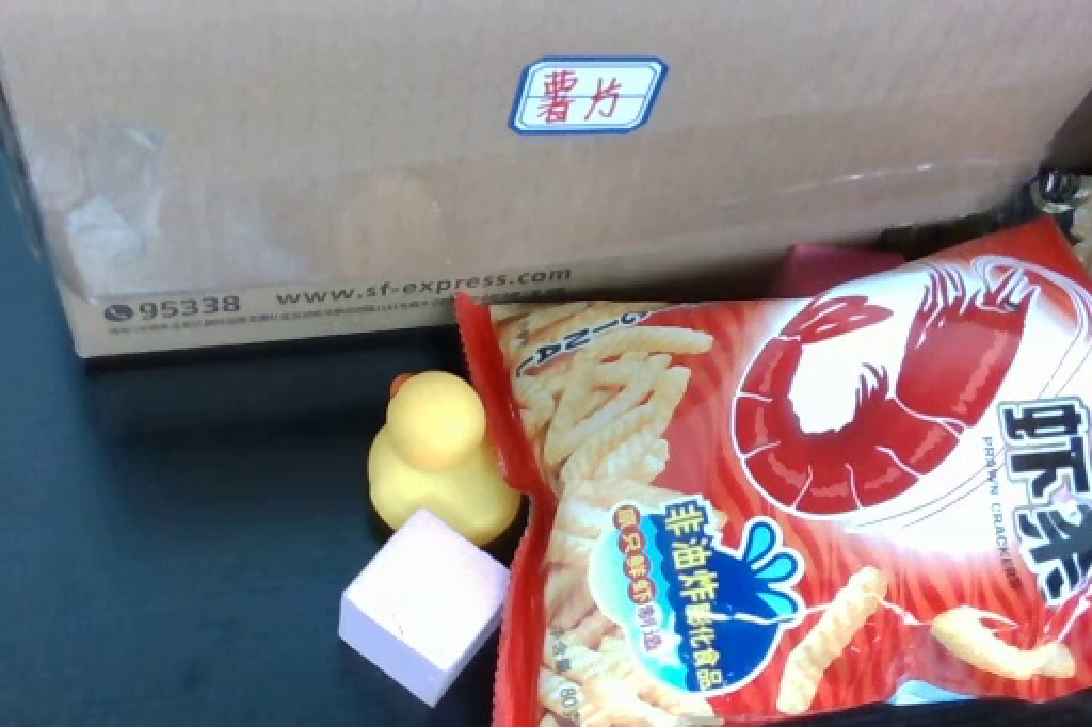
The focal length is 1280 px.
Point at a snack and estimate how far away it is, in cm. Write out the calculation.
Position in the image: (807, 506)
Endpoints: (790, 301), (844, 706)
Apparent size = √((844 - 790)² + (706 - 301)²) = 409 px
Actual size ≈ 11.0 cm
Distance = focal length × actual size / apparent size = 1280 × 11.0 / 409 = 34.4 cm
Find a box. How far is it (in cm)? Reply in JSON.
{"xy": [248, 171], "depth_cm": 34.3}
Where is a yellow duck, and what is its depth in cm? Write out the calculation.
Position in the image: (431, 459)
Endpoints: (399, 384), (458, 532)
Apparent size = √((458 - 399)² + (532 - 384)²) = 159 px
Actual size ≈ 4.9 cm
Distance = focal length × actual size / apparent size = 1280 × 4.9 / 159 = 39.4 cm
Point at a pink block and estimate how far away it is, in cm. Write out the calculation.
Position in the image: (423, 606)
Endpoints: (377, 664), (470, 544)
Apparent size = √((470 - 377)² + (664 - 544)²) = 152 px
Actual size ≈ 4.5 cm
Distance = focal length × actual size / apparent size = 1280 × 4.5 / 152 = 37.9 cm
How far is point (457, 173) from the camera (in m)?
0.359
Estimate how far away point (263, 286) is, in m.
0.394
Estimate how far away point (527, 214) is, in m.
0.382
